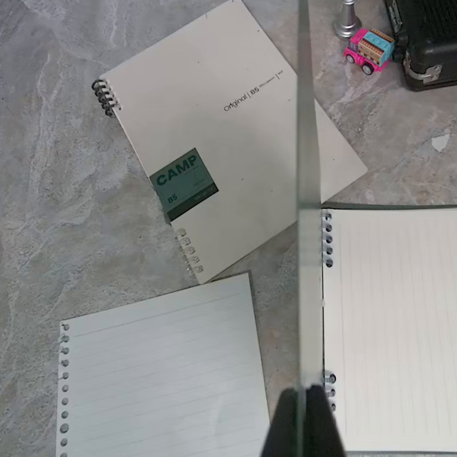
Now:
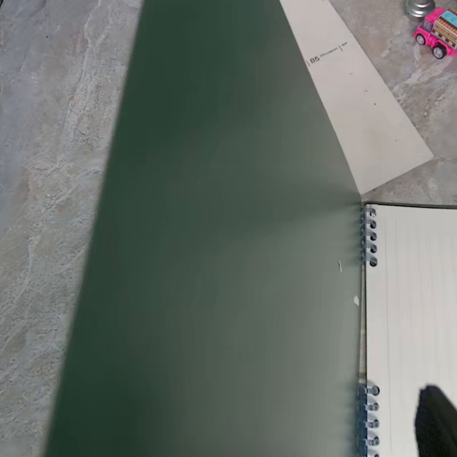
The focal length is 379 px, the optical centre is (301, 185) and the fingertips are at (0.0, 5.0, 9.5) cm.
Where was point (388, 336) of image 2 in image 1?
[343, 331]
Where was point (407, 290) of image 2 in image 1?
[355, 290]
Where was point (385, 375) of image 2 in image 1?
[341, 365]
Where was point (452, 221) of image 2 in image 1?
[389, 226]
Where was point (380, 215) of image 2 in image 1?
[332, 219]
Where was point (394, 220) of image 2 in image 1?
[338, 231]
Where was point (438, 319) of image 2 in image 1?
[383, 312]
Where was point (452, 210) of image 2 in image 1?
[388, 216]
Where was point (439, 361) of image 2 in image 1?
[388, 349]
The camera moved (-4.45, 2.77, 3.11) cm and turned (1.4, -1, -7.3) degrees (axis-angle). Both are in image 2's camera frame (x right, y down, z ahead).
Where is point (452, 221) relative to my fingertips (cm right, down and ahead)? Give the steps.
Match in image 1: (389, 226)
Lens distortion: small
With the camera's turn undone = (389, 226) rotated by (-1.4, 1, 7.3) degrees = (390, 247)
Disparity in x = 390 − 452 = -62 px
Pixels from centre = 390 − 301 = 89 px
Depth = (focal length × move right − pixels from centre × move ahead) ÷ disparity = (379 × (-4.45) − 89 × 3.11) ÷ (-62) = (-1686.55 − 276.79) ÷ (-62) = -1963.34 ÷ (-62) = 31.7 cm
Right of the camera ≈ 12.6 cm
Down from the camera ≈ 2.8 cm
From the fingertips = (right, down, depth) − fingertips = (12.6, 2.8, 31.7) − (0.0, 5.0, 9.5) = (12.6, -2.2, 22.2) cm
Between the fingers? no
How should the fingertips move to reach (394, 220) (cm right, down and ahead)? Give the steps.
Match in image 1: (338, 231)
Lens distortion: small
With the camera's turn undone = (338, 231) rotated by (-1.4, 1, 7.3) degrees = (338, 245)
Disparity in x = 338 − 394 = -56 px
Pixels from centre = 338 − 301 = 37 px
Depth = (focal length × move right − pixels from centre × move ahead) ÷ disparity = (379 × (-4.45) − 37 × 3.11) ÷ (-56) = (-1686.55 − 115.07) ÷ (-56) = -1801.62 ÷ (-56) = 32.2 cm
Right of the camera ≈ 7.8 cm
Down from the camera ≈ 2.8 cm
From the fingertips = (right, down, depth) − fingertips = (7.8, 2.8, 32.2) − (0.0, 5.0, 9.5) = (7.8, -2.2, 22.7) cm
Between the fingers? no
